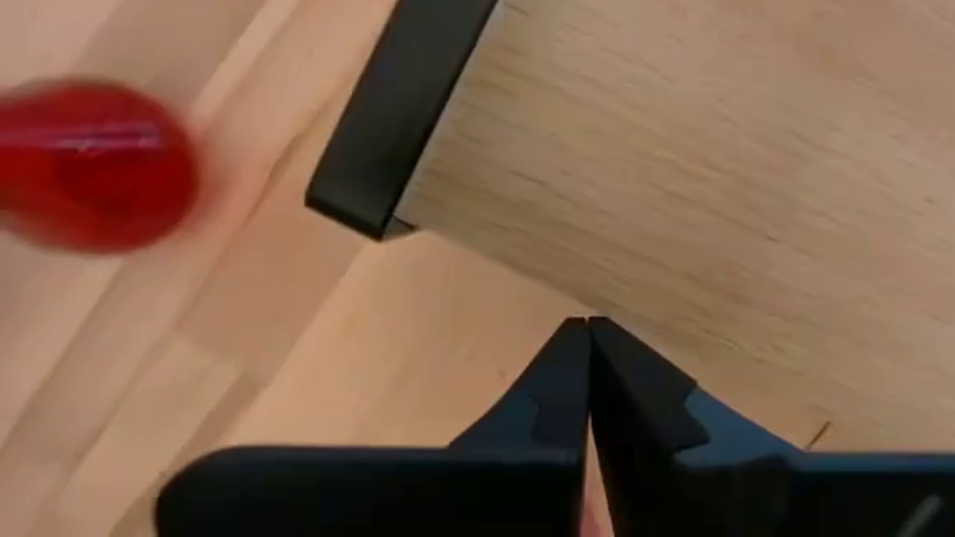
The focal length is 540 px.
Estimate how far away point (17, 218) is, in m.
0.167
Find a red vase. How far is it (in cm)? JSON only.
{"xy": [91, 166], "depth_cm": 18.5}
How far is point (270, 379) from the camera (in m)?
0.238
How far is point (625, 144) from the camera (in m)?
0.104
